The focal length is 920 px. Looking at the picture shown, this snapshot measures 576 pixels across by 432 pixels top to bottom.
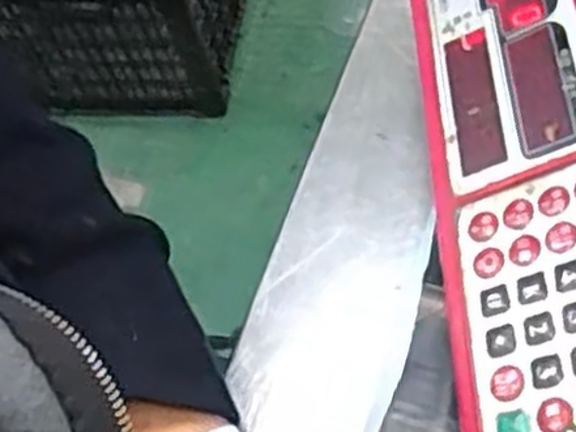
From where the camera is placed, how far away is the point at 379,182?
0.49 metres

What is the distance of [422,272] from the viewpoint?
0.45 meters

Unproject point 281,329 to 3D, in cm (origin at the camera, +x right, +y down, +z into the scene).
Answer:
(-0.2, 5.3, 45.0)

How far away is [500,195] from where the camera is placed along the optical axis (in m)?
0.40

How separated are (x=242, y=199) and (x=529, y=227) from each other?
3.337ft

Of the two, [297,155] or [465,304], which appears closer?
[465,304]

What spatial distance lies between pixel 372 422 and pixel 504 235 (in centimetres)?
10.4

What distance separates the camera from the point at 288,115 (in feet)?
4.96

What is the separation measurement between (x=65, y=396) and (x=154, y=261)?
136mm

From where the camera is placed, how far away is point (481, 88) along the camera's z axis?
0.44m

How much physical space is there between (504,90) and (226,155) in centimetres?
107.4

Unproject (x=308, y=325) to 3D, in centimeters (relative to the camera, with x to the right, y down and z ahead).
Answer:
(1.1, 5.1, 44.8)

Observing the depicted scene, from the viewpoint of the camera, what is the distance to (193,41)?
144.6 centimetres

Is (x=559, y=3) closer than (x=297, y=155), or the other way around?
(x=559, y=3)

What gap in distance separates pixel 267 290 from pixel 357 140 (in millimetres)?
98

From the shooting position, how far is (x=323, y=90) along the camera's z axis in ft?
4.94

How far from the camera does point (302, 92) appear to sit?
4.995ft

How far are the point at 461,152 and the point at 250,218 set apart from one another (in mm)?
950

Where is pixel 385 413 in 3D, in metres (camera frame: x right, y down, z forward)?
(0.045, 0.089, 0.425)

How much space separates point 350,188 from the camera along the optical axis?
0.49 metres
